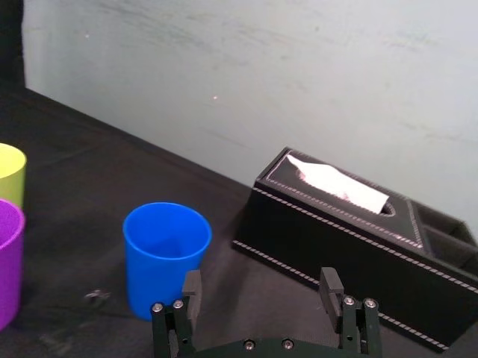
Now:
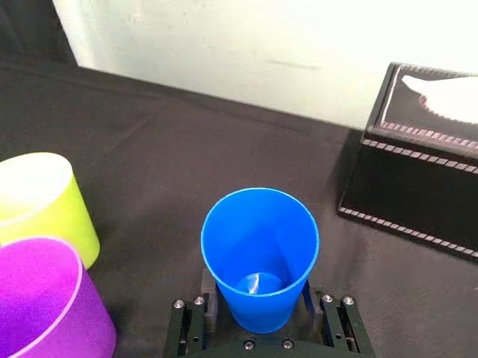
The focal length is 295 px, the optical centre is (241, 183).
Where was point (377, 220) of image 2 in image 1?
[259, 253]
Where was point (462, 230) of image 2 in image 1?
[312, 263]
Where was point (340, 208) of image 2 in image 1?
[234, 240]
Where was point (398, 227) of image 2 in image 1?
[272, 259]
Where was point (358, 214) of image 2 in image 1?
[246, 246]
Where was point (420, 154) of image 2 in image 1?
[287, 202]
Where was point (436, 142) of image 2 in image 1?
[297, 196]
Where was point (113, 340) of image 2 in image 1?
[17, 307]
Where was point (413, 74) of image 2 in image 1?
[295, 156]
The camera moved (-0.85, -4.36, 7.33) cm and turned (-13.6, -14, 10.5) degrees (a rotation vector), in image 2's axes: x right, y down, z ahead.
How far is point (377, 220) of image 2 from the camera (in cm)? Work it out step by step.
In image 1: (259, 253)
Lens distortion: small
With the camera's turn undone = (259, 253) rotated by (13.6, 14, -10.5) degrees = (339, 172)
Disparity in y = 172 − 220 = -48 px
Pixels from centre = 172 − 183 = -11 px
Depth = (focal length × move down − pixels from centre × move ahead) ÷ disparity = (295 × (-4.36) − (-11) × 7.33) ÷ (-48) = (-1286.2 − (-80.63)) ÷ (-48) = -1205.57 ÷ (-48) = 25.1 cm
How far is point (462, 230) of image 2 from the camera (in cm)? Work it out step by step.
In image 1: (312, 263)
Lens distortion: small
With the camera's turn undone = (312, 263) rotated by (13.6, 14, -10.5) degrees = (399, 173)
Disparity in x = 399 − 462 = -63 px
Pixels from centre = 399 − 241 = 158 px
Depth = (focal length × move right − pixels from centre × move ahead) ÷ disparity = (295 × (-0.85) − 158 × 7.33) ÷ (-63) = (-250.75 − 1158.14) ÷ (-63) = -1408.89 ÷ (-63) = 22.4 cm
